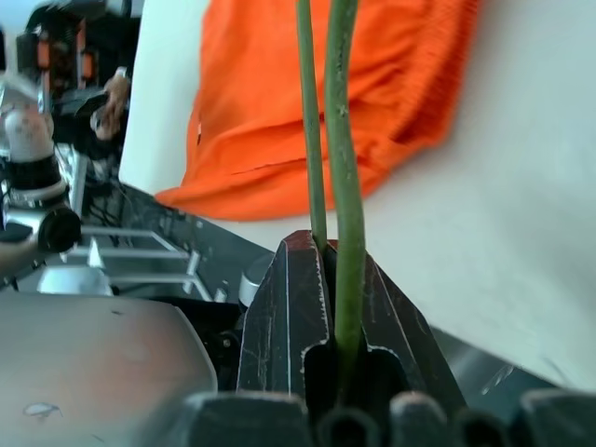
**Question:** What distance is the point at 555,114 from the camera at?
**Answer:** Roughly 15.9 cm.

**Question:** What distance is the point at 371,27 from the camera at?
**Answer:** Roughly 19.7 cm.

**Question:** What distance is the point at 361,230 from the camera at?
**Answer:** Roughly 6.3 cm.

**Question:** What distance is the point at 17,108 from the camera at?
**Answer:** Roughly 37.1 cm.

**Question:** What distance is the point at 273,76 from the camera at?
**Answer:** Roughly 31.3 cm.

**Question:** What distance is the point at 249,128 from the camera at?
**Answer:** Roughly 30.7 cm.

